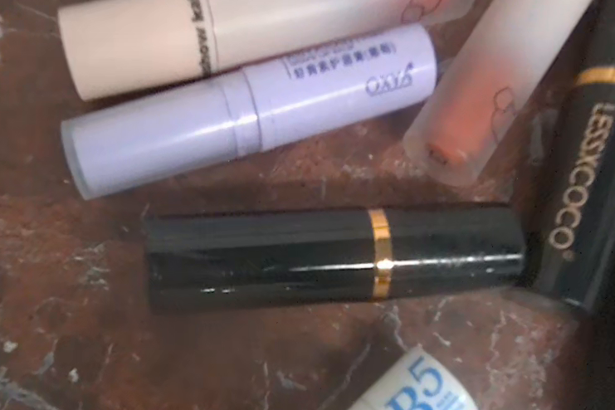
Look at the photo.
Need to know how long the black gold-banded lipstick at [328, 255] is before moving on. Roughly is fine. -> 8 centimetres
